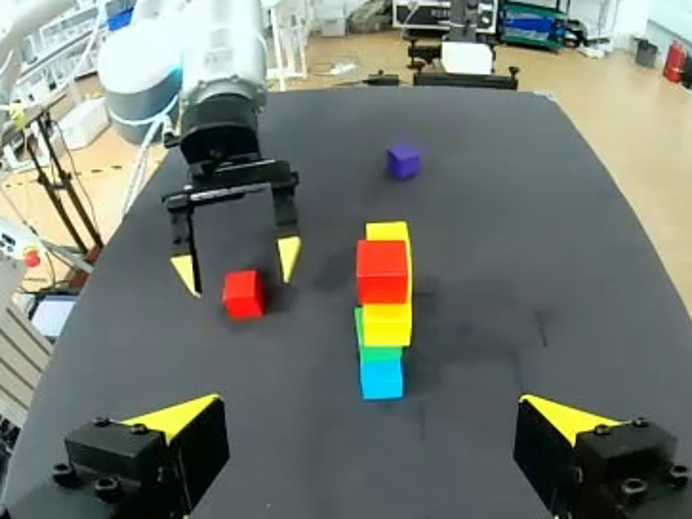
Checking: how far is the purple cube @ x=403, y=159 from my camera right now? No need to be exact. 19 inches.
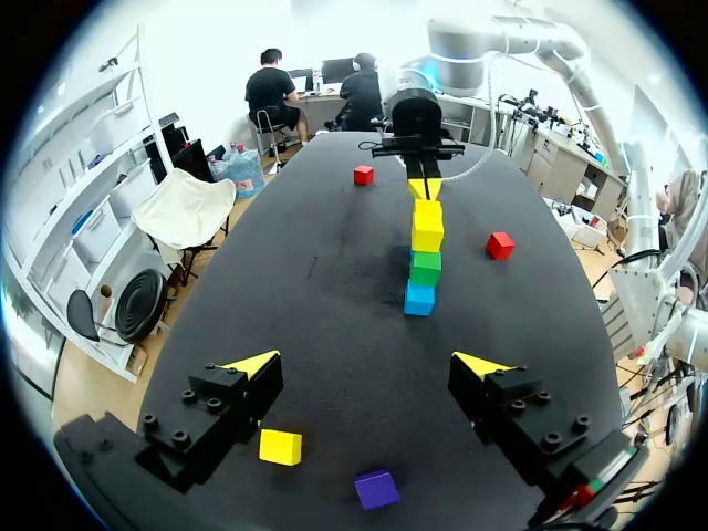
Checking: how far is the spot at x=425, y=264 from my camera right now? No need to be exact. 9 inches.
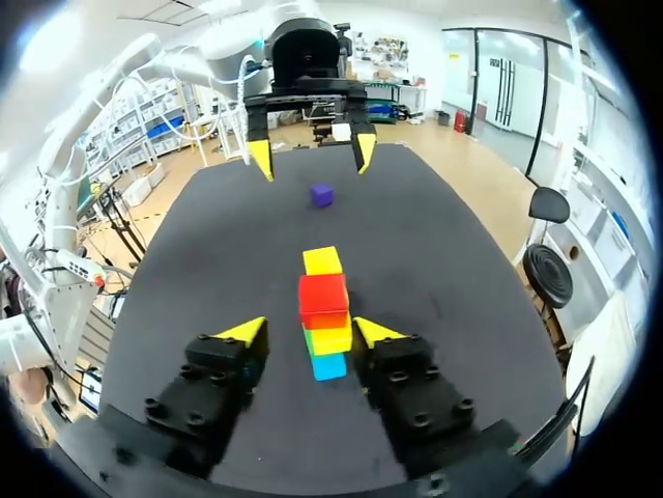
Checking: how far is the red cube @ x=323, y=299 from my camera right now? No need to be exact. 5 inches.
